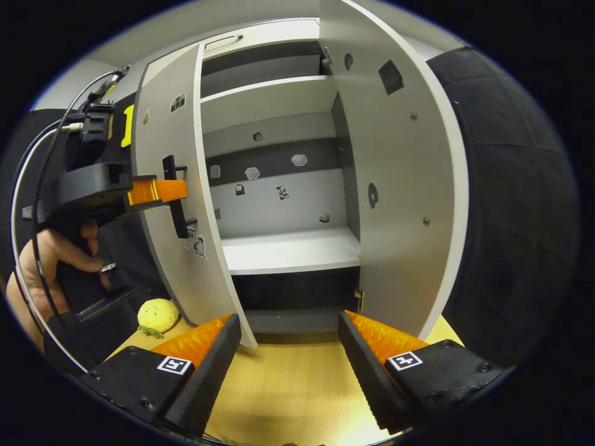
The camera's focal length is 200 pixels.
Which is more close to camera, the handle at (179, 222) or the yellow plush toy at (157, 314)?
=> handle
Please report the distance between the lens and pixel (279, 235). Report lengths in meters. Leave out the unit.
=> 0.614
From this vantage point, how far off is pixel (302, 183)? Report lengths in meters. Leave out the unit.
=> 0.606
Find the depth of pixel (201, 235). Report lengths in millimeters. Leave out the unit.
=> 277
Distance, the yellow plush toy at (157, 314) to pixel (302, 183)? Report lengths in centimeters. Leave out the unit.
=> 68.0
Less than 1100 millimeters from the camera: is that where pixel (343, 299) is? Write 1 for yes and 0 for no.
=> 1
